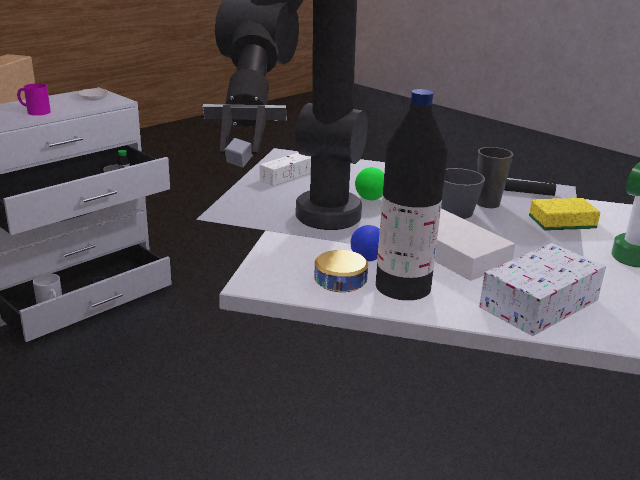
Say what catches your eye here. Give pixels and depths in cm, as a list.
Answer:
- sponge (564, 214): 131.2 cm
- box (541, 288): 99.7 cm

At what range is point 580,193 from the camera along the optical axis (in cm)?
375.6

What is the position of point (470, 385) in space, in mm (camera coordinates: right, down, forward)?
(478, 462, 2233)

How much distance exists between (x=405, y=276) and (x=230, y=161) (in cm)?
31.8

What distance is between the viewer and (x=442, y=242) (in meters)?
1.166

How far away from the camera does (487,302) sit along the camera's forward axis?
104.7cm

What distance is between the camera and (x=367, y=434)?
2013mm

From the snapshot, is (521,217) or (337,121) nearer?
(337,121)

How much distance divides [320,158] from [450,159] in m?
3.037

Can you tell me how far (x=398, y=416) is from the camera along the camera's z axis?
6.848 ft

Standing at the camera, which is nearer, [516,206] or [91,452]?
[516,206]

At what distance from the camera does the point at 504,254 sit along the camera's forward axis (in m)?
1.165

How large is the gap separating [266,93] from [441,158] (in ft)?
0.872

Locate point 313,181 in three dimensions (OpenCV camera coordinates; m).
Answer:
(-0.012, -0.107, 1.291)

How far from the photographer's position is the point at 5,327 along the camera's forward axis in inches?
95.85

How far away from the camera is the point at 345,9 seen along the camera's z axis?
113.2cm

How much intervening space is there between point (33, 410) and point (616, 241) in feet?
5.464
